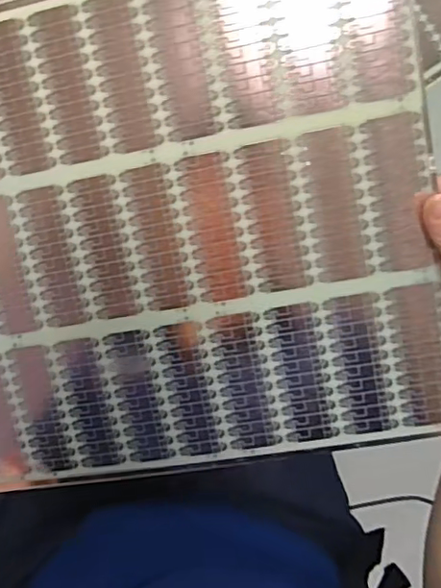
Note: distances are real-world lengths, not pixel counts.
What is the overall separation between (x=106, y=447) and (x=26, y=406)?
6.6 centimetres

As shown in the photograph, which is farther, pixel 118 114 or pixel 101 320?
pixel 101 320

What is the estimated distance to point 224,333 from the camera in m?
0.39

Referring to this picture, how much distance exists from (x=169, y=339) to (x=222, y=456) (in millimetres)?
94

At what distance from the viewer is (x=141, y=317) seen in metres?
0.38

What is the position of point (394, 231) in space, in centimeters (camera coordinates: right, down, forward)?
(11.0, -4.4, 37.0)

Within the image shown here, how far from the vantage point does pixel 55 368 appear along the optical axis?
1.288 ft

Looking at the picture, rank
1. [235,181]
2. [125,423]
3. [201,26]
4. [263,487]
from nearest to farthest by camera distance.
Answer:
[201,26] < [235,181] < [125,423] < [263,487]

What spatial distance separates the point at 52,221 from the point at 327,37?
0.21 metres

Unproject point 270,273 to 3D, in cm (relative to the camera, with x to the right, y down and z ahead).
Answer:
(3.1, -1.6, 37.3)

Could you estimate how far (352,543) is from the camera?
1.751 feet

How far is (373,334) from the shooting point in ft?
1.28

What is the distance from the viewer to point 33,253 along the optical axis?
36.5 centimetres

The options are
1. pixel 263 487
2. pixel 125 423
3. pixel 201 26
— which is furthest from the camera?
pixel 263 487

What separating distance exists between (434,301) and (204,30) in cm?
23.1

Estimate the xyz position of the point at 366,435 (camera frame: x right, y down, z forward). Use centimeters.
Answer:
(9.7, 9.4, 41.3)

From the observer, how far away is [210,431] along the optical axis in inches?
16.09

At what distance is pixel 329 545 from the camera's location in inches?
19.75

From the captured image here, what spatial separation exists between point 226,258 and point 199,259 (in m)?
0.02

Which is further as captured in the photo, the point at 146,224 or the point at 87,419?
the point at 87,419

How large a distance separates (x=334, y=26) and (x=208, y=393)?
256 millimetres

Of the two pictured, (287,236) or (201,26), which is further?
(287,236)

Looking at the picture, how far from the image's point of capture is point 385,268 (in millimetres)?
375
